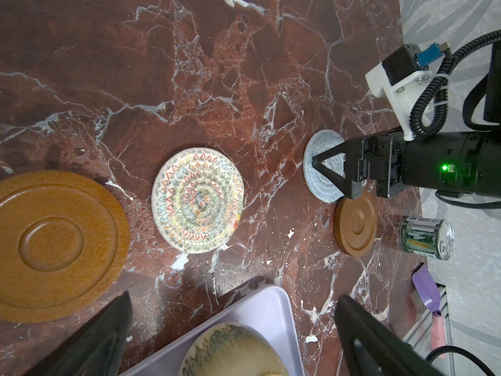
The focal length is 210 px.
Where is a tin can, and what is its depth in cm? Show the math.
Pixel: (426, 238)
Opposite edges: (424, 255), (428, 218)
Size in the image = sqrt((428 - 424)**2 + (255 - 218)**2) = 37 px
Real size ~ 7.0 cm
Distance from the camera = focal length * real size / size in the image = 210 * 7.0 / 37 = 39.7 cm
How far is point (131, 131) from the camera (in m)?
0.20
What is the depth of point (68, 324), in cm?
17.8
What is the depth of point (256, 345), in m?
0.19
